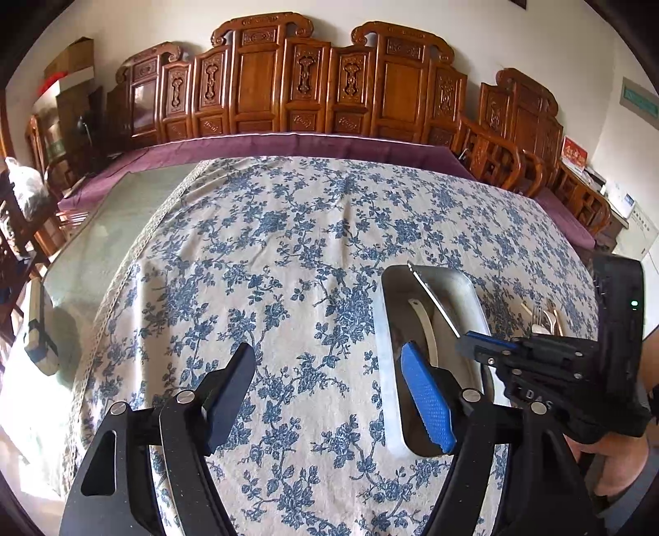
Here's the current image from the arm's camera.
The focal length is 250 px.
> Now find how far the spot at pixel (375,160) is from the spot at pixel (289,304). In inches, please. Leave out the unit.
30.1
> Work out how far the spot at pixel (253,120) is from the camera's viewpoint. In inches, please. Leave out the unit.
40.6
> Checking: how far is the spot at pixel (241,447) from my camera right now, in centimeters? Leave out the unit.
19.4
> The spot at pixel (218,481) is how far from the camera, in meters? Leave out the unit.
0.166
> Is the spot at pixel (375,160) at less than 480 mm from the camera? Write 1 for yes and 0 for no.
0
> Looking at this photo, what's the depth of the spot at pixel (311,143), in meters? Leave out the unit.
0.953
